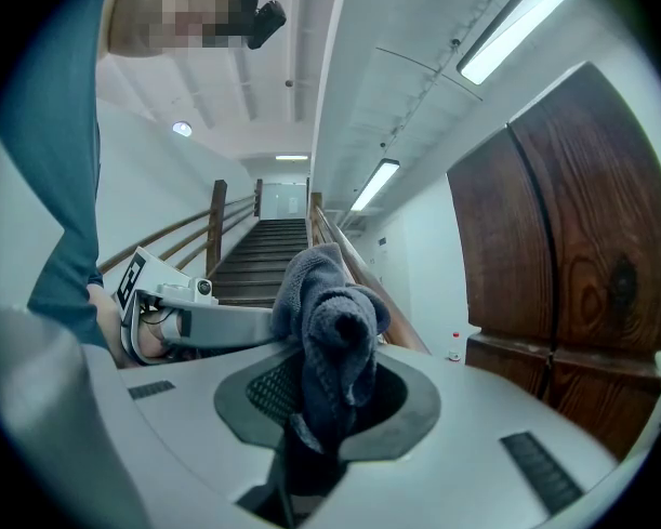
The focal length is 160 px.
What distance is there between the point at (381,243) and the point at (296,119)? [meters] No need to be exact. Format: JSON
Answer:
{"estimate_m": 4.88}
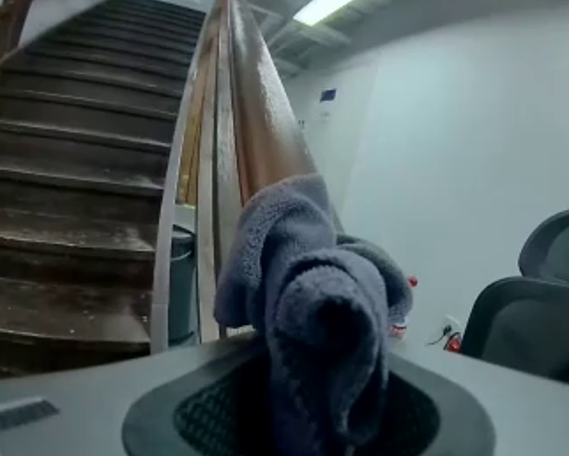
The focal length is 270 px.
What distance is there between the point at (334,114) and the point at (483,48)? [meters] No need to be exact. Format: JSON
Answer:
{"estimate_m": 1.52}
